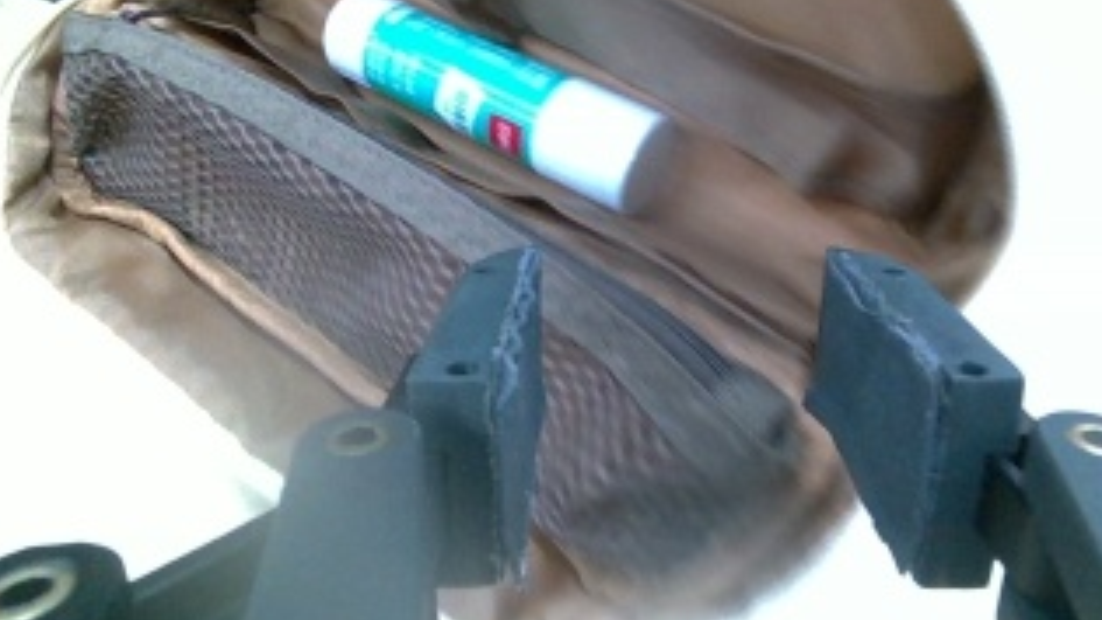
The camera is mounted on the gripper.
Operator: For a two-finger grasp, how wide is the glue stick, in cm?
Robot: 2.4 centimeters
Operator: Work out how far the glue stick is from the camera's viewpoint. In cm, please.
Robot: 18.4 centimeters
